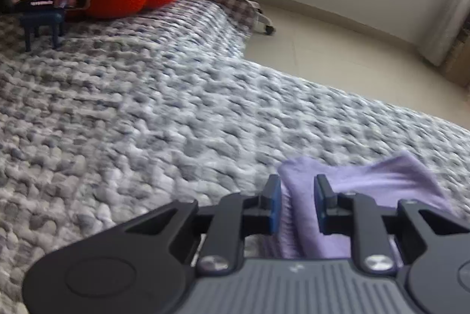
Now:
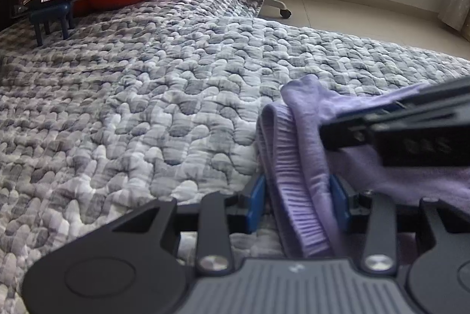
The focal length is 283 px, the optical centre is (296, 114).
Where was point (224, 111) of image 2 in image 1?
[224, 181]
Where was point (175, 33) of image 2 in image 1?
[170, 71]
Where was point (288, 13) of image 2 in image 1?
[272, 29]
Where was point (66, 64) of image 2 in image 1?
[56, 85]
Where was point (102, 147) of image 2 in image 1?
[106, 208]
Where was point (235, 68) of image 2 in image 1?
[231, 128]
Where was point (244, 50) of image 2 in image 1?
[240, 104]
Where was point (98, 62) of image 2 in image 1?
[90, 89]
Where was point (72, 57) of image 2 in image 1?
[63, 77]
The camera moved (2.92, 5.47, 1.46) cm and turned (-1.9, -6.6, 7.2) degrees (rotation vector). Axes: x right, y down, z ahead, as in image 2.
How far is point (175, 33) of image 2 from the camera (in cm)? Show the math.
Same point in image 1: (170, 71)
Lens distortion: too large to triangulate
Depth ≈ 32.0 cm
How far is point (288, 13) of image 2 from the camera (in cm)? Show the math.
Same point in image 1: (272, 29)
Lens distortion: too large to triangulate
Depth ≈ 162.1 cm
